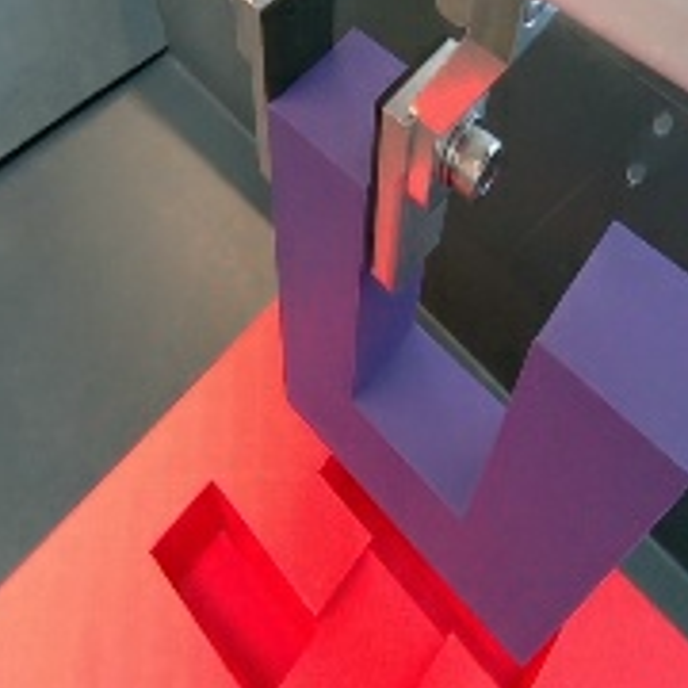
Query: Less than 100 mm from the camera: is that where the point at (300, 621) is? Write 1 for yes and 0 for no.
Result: 0
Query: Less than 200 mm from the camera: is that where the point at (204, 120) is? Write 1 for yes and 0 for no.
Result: 0
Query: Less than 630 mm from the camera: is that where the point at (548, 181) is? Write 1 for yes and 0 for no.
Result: 1
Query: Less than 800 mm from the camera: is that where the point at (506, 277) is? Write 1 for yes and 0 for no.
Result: 1
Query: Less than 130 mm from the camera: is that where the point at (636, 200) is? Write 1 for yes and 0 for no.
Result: 0
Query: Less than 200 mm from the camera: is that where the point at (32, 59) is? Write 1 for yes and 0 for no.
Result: 0
